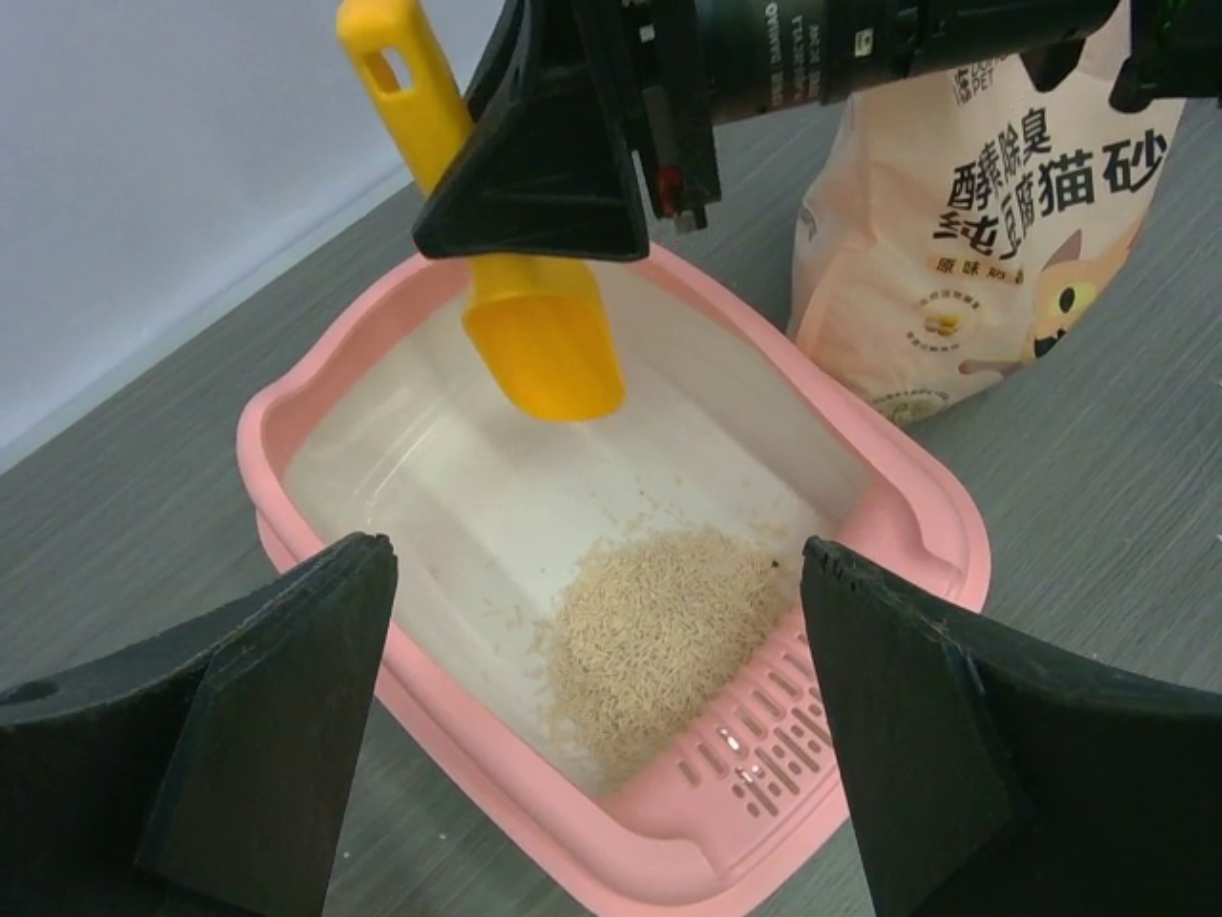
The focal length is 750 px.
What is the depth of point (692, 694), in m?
0.432
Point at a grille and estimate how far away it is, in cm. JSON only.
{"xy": [758, 751], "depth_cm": 34.2}
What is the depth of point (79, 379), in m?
0.576
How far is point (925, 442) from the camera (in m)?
0.489
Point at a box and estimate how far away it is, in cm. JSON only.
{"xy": [716, 449], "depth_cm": 49.7}
